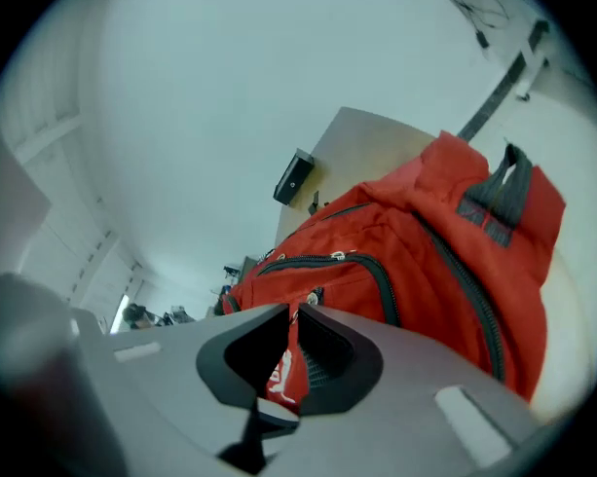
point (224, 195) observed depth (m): 0.930
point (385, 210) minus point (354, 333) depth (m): 0.085
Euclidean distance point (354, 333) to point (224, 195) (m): 1.077
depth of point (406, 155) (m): 0.179
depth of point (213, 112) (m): 0.531
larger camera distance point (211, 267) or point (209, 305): point (209, 305)
